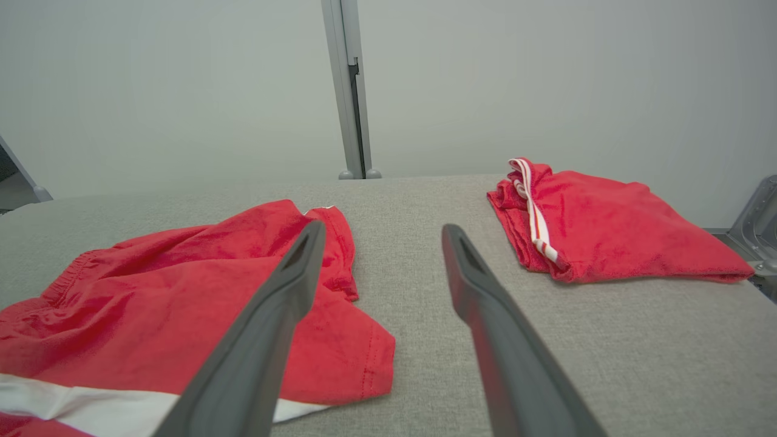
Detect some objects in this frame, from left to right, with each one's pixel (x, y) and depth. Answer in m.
- red cloth garment: [107, 349]; 0.192 m
- red cloth garment: [571, 226]; 0.287 m

